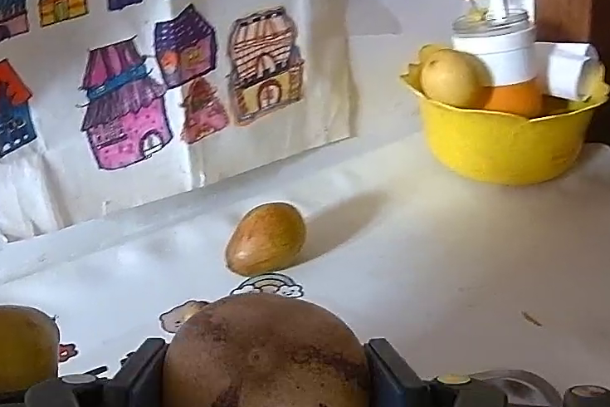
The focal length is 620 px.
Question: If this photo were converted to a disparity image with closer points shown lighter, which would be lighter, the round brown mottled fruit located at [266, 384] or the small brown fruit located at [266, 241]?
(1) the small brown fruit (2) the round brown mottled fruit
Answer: (2)

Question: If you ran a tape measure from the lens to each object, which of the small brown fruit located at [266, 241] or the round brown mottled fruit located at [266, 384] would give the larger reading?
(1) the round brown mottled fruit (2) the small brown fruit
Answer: (2)

